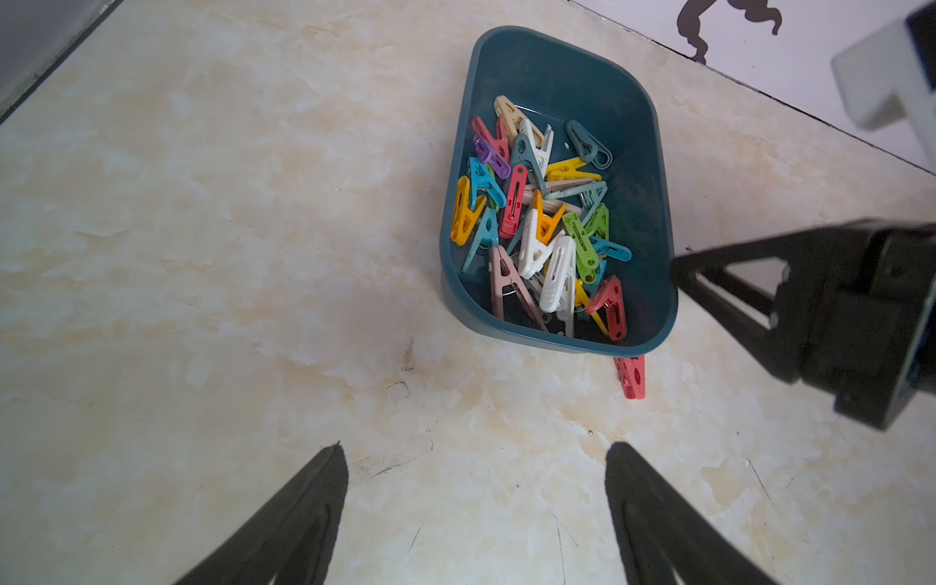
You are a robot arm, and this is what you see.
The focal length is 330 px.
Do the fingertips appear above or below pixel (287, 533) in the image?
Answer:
above
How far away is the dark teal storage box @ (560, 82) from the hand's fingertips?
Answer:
12.5 in
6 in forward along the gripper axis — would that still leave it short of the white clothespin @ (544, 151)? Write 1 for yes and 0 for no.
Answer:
1
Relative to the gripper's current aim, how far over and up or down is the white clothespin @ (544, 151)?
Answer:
2.7 in right, 2.1 in up
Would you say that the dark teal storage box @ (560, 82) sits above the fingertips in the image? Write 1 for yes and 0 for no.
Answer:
1
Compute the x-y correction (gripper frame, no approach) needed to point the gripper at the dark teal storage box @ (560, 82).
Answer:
3.3 in right, 4.2 in up
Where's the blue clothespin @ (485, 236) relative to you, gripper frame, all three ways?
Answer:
0.5 in right, 0.2 in up, 7.0 in forward
